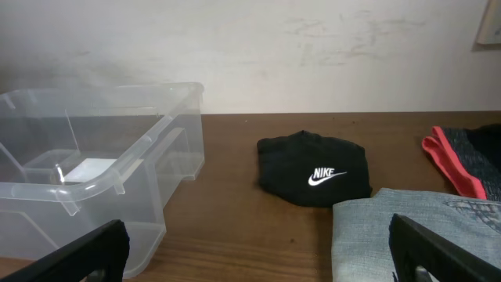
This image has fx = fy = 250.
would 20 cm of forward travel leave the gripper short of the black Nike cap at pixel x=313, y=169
Yes
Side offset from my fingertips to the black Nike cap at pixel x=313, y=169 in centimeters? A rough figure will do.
right: 9
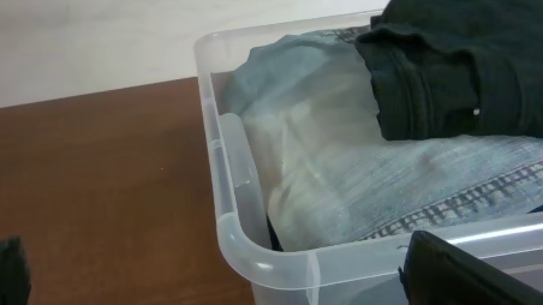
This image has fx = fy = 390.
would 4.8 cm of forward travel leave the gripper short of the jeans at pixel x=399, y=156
Yes
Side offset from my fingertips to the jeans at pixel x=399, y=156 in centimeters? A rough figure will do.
right: 10
